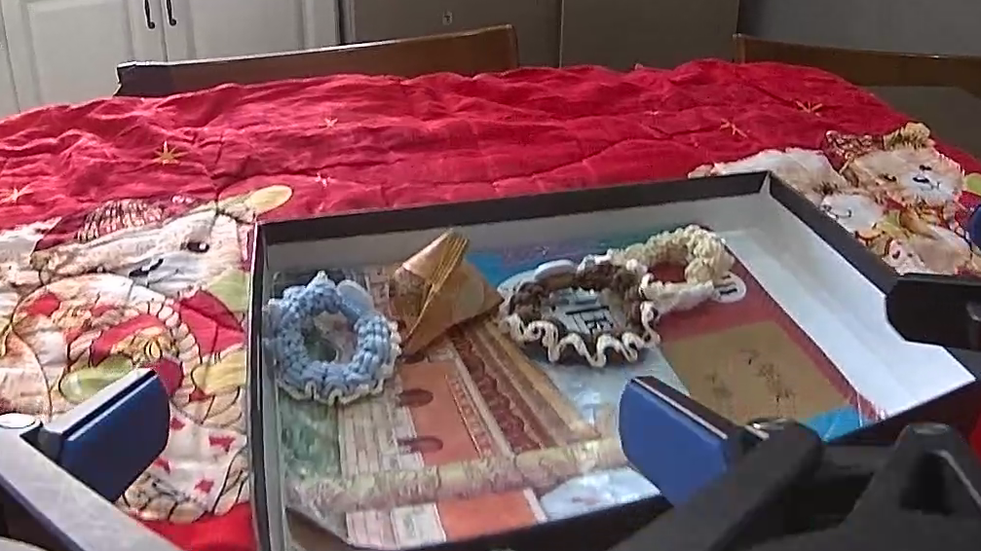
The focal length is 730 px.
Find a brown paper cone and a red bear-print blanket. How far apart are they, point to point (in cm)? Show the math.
Brown paper cone: at (444, 296), depth: about 32.6 cm
Red bear-print blanket: at (459, 140), depth: about 55.8 cm
Offset across the image: about 9.4 cm
Depth offset = 55.8 - 32.6 = 23.2 cm
Straight-line distance = sqrt(offset across the image^2 + depth offset^2) = sqrt(9.4^2 + 23.2^2) = 25.0 cm
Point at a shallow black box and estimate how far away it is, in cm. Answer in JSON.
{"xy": [839, 257], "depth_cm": 35.6}
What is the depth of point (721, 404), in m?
0.292
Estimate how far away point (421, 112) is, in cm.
61.1
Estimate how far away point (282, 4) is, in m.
1.765
